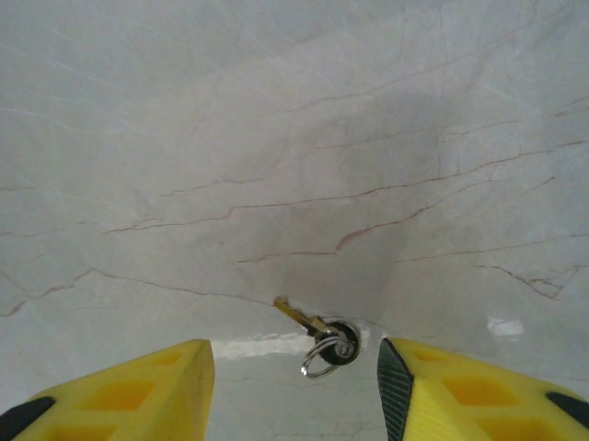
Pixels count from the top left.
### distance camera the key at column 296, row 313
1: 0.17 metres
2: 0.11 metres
2

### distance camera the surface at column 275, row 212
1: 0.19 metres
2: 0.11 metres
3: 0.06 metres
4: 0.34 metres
2

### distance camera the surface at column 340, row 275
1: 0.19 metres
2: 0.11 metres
2

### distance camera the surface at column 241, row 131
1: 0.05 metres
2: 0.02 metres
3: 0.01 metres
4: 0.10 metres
4

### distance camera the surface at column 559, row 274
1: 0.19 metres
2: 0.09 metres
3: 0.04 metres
2

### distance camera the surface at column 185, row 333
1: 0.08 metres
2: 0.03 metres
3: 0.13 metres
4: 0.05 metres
3

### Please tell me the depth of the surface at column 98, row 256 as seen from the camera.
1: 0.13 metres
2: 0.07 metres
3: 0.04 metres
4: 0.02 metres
1

